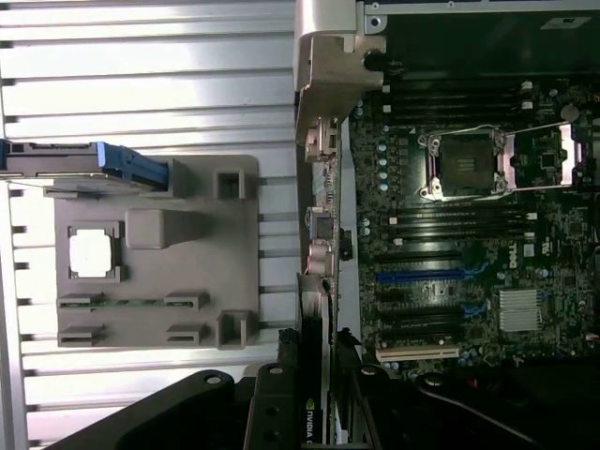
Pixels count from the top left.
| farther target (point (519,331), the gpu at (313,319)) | point (519,331) |
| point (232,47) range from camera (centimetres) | 40.0 |
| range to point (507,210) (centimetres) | 39.5 |
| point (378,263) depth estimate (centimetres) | 39.5 |
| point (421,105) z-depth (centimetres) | 38.8 |
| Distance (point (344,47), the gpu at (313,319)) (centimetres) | 9.6 |
